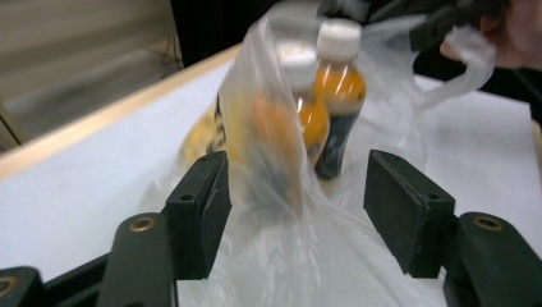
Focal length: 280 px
### How far does the spot at pixel [343, 275] lie from the point of view of this shot?
Roughly 23.1 cm.

### Please report the distance between the lens and the spot at pixel [253, 250].
Roughly 23.5 cm.

### In this picture, how far from the camera is the spot at pixel [74, 39]?
Roughly 127.8 cm.

### How far does the spot at pixel [225, 248] lie from the point of view of this shot?
Roughly 23.8 cm.

### Tell me how far into the scene the spot at pixel [138, 26] sits, measured from the camera.
Roughly 155.5 cm.

### Distance of the spot at pixel [490, 24] from the lens?
Roughly 28.7 cm.

### If I'm looking through this camera, how far away is the spot at pixel [4, 188]?
Roughly 28.3 cm.

